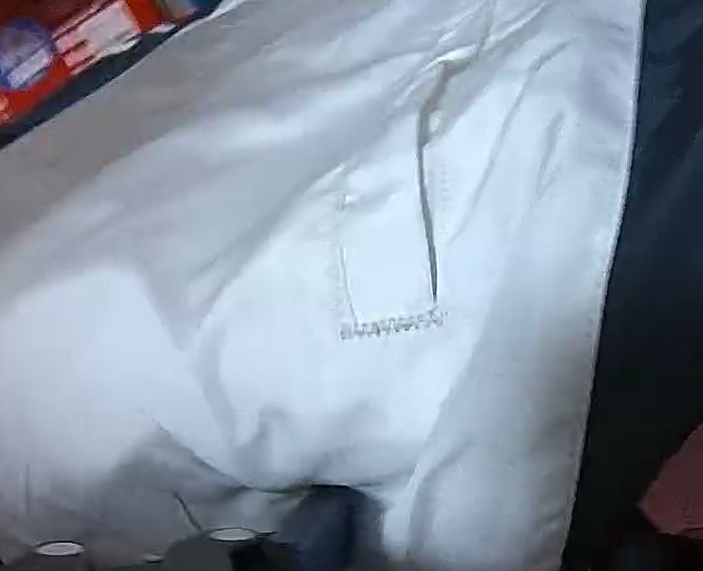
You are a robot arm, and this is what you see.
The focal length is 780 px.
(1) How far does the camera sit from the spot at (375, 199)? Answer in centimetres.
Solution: 13.7 cm
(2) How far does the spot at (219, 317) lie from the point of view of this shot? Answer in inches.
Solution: 5.6 in
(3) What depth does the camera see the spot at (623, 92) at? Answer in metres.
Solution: 0.130 m
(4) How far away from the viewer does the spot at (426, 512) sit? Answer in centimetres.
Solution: 11.8 cm
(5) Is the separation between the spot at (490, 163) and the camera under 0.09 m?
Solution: no
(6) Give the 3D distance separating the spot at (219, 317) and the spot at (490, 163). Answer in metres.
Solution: 0.055 m
